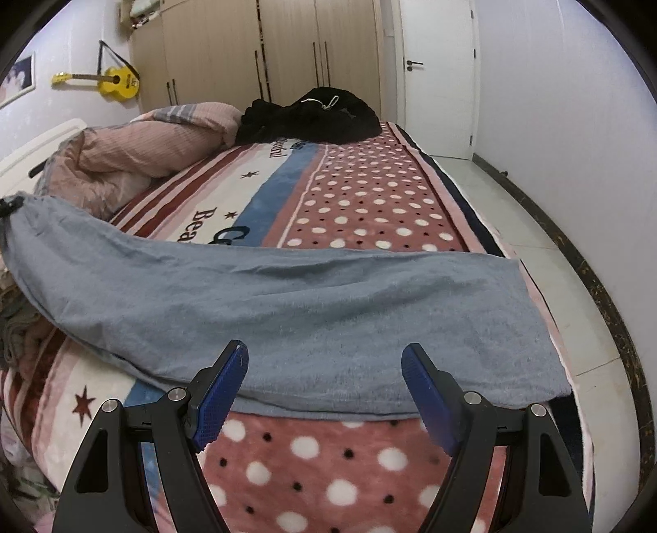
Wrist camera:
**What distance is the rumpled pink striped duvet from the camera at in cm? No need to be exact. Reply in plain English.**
The depth is 62 cm.

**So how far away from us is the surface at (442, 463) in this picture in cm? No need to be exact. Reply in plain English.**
The camera is 12 cm from the surface at (442, 463).

